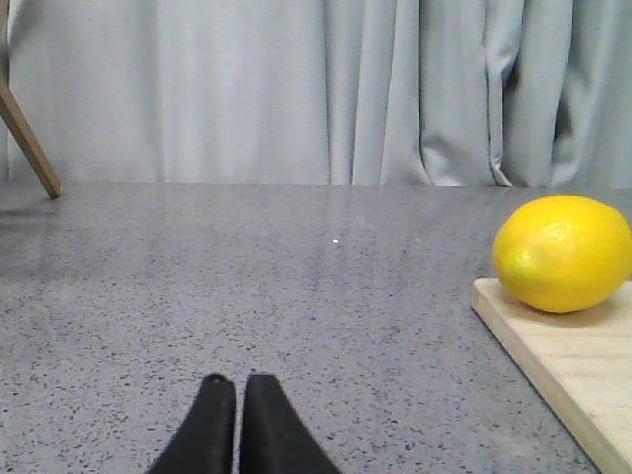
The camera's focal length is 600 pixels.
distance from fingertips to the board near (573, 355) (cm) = 25.1
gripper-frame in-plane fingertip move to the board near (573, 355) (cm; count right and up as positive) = [16.8, -8.6]
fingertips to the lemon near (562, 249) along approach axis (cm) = 19.7
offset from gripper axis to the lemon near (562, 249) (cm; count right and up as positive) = [17.1, -4.1]
